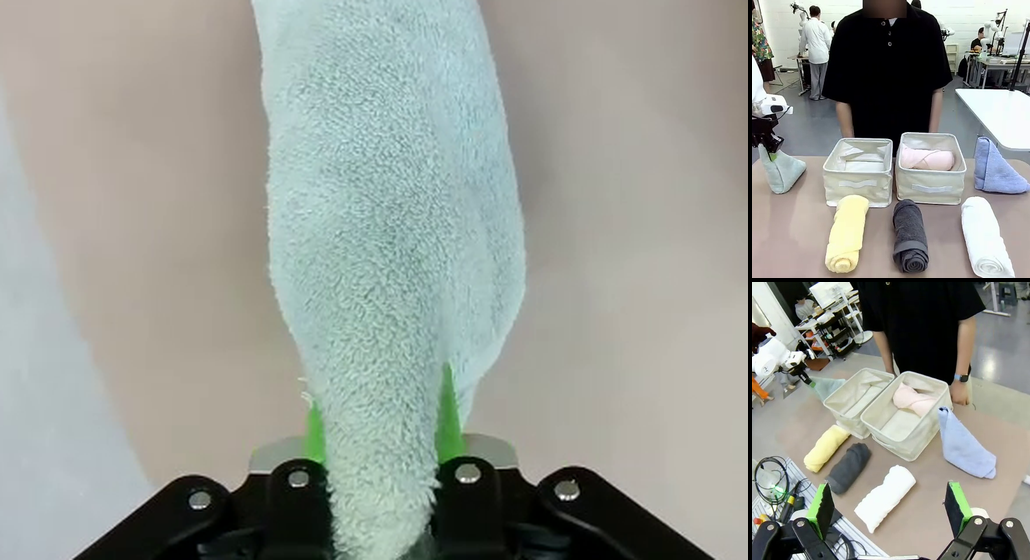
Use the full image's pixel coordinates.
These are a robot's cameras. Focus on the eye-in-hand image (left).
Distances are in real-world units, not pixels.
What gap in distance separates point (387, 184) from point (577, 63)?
0.15 metres

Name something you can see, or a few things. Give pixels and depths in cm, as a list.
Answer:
- towel (394,265): 14.0 cm

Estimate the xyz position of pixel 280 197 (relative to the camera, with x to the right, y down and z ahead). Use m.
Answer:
(-0.023, -0.020, 0.153)

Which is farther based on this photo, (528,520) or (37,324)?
(37,324)

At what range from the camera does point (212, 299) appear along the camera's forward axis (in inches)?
12.28

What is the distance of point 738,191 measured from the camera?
0.26 m

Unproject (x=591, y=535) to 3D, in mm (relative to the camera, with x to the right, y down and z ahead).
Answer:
(36, 43, 96)

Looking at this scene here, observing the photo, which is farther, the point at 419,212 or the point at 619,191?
the point at 619,191

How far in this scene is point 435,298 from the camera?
14.3 cm

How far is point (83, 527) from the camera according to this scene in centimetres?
37.7

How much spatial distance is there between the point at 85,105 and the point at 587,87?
0.24 metres

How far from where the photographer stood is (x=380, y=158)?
15.4cm

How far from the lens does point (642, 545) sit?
91 mm

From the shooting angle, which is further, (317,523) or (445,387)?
(445,387)

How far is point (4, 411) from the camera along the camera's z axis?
0.36m

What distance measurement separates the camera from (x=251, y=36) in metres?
0.27

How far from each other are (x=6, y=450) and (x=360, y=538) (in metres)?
0.36

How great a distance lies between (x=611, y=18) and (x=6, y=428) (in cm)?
42.0
